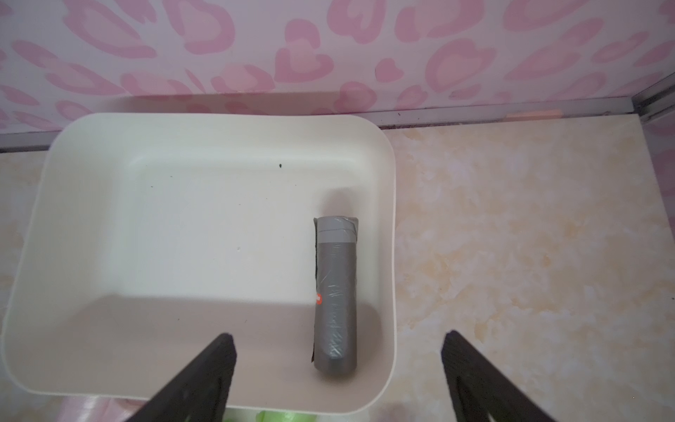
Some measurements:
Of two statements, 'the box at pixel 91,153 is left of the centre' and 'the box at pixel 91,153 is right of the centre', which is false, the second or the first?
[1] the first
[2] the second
2
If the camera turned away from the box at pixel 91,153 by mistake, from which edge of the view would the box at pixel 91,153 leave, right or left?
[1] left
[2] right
1
